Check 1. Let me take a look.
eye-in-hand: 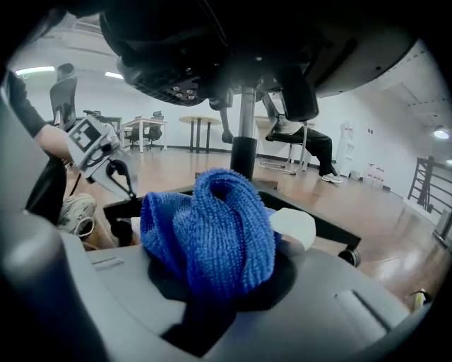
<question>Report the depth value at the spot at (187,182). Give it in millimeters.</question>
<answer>about 679mm</answer>
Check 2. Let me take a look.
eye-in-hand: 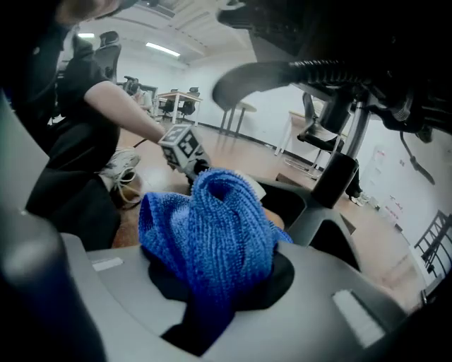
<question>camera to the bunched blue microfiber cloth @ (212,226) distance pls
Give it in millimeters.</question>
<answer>about 50mm</answer>
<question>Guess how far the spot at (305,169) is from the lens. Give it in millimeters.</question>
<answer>about 1416mm</answer>
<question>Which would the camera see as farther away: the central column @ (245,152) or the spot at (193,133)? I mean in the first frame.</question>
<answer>the spot at (193,133)</answer>
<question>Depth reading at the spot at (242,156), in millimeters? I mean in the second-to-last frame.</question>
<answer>about 194mm</answer>
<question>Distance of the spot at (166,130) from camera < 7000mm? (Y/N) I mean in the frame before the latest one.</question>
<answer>Y</answer>
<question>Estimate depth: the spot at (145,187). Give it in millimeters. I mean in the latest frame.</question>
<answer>about 312mm</answer>
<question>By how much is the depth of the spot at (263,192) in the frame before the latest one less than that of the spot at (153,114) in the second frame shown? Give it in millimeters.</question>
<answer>1648mm</answer>
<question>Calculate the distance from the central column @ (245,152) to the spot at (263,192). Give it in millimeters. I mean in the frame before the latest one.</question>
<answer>about 82mm</answer>
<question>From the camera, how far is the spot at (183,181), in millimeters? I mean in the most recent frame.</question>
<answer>about 404mm</answer>
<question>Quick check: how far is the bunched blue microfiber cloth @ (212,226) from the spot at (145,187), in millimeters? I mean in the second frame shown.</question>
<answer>about 368mm</answer>
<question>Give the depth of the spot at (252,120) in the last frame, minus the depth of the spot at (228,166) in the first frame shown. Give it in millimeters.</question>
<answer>1197mm</answer>
